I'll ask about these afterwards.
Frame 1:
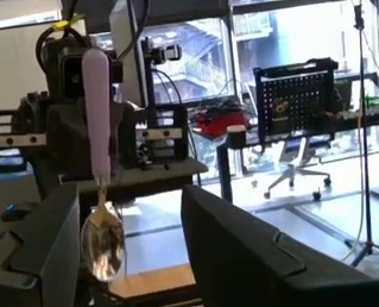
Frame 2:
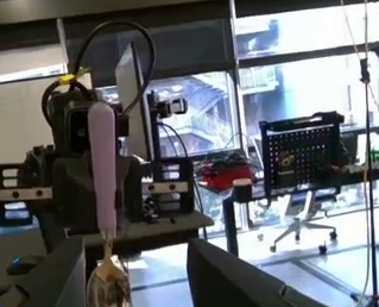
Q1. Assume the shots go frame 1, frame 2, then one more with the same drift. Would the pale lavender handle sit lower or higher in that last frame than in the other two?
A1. lower

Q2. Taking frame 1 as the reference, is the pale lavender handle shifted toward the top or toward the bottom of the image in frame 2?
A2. toward the bottom

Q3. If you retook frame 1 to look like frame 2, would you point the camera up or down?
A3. up

